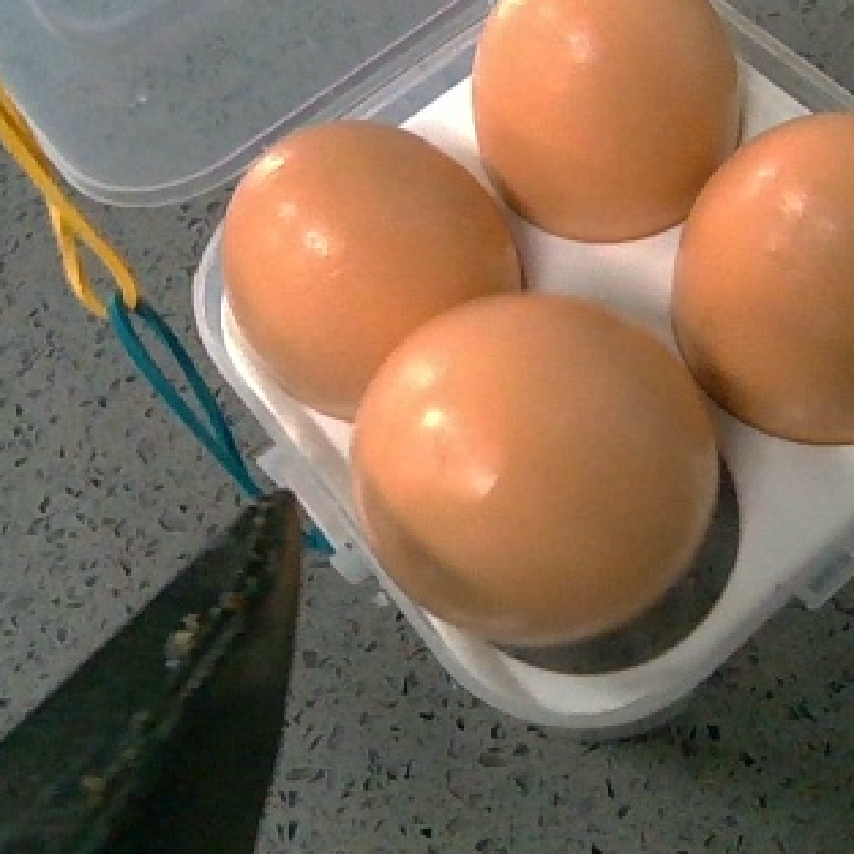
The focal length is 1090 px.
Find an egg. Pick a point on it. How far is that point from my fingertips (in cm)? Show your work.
Where the fingertips would meet: pixel (572, 530), depth ≈ 10.0 cm
Egg: pixel (833, 246), depth ≈ 13.3 cm
Ahead = object depth − fingertip depth = 13.3 − 10.0 = 3.3 cm
Right of the fingertips ≈ 3.5 cm
Down from the fingertips ≈ -2.7 cm
Distance = √(ahead² + right² + down²) = √(3.3² + 3.5² + (-2.7)²) = 5.5 cm
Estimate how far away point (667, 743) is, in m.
0.16
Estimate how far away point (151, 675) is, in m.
0.07
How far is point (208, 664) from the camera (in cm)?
7.5
